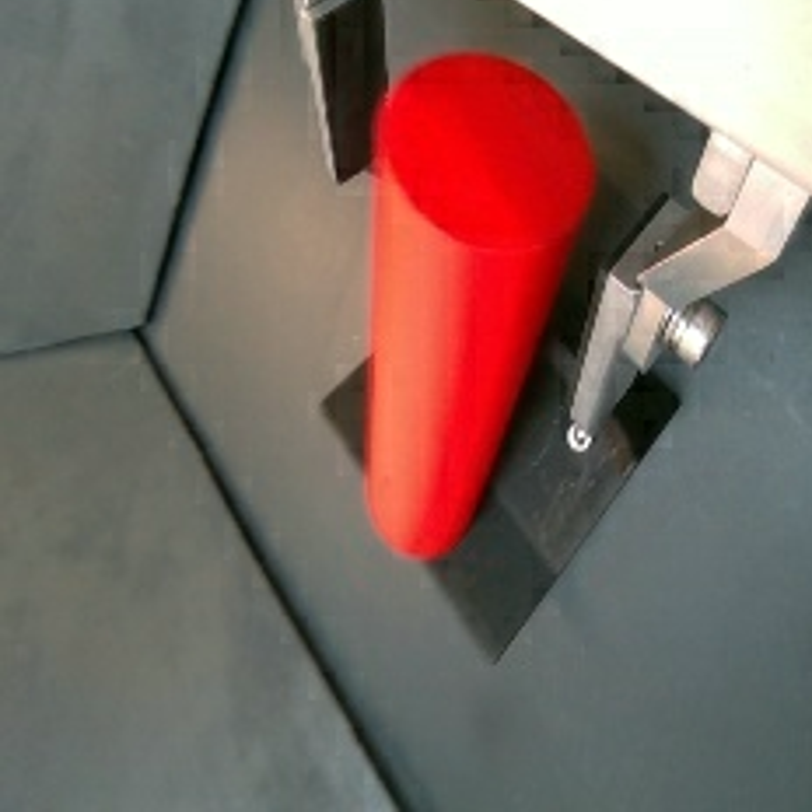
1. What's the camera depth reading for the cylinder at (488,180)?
11.9 cm.
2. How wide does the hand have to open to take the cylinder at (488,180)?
4.6 cm.
